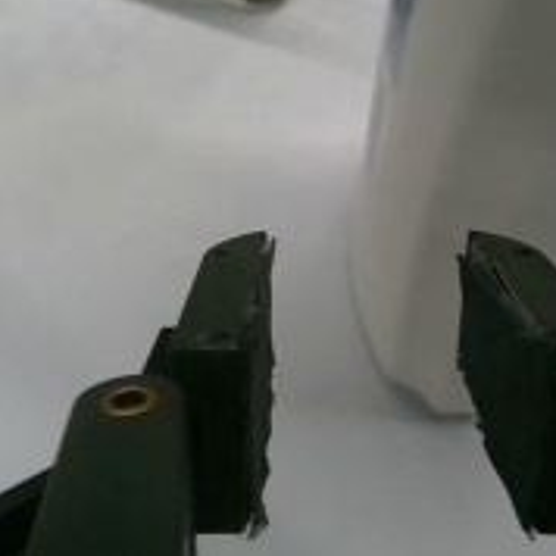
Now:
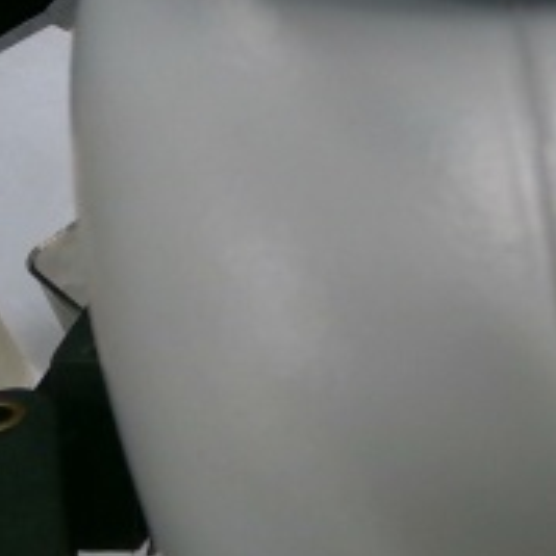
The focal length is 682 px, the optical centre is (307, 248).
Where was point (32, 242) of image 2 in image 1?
out of view
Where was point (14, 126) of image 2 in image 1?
out of view
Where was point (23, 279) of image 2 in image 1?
out of view
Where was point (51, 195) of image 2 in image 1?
out of view
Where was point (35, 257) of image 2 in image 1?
out of view
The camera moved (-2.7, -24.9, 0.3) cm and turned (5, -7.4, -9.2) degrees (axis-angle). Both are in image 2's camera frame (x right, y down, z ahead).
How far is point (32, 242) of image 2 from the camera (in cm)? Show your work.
Match in image 1: out of view, so can't triangulate
Estimated depth ≈ 42.8 cm
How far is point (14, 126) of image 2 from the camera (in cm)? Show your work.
Match in image 1: out of view, so can't triangulate
Estimated depth ≈ 49.7 cm
